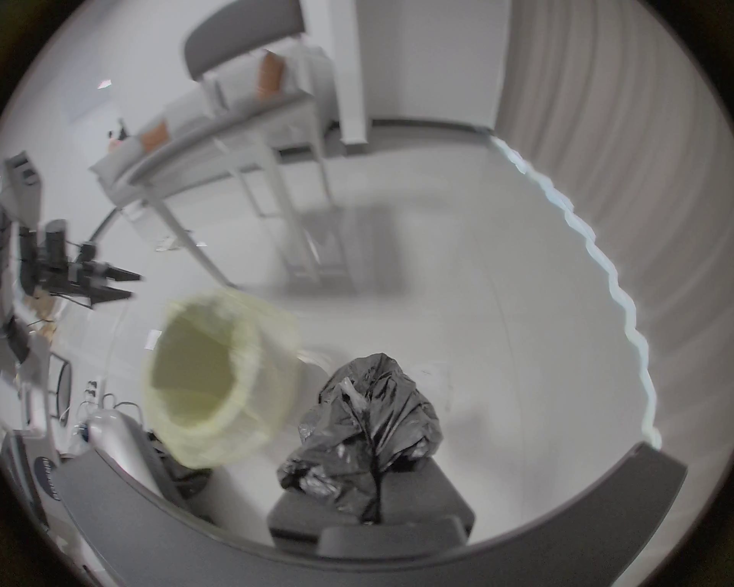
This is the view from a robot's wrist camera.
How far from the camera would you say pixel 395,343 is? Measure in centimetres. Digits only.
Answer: 46.3
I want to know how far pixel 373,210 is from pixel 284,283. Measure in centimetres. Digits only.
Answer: 43.2
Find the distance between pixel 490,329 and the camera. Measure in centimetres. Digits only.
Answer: 46.0
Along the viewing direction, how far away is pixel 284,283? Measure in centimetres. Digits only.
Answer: 57.9
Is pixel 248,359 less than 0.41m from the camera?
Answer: Yes.
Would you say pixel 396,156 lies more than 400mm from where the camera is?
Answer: Yes.
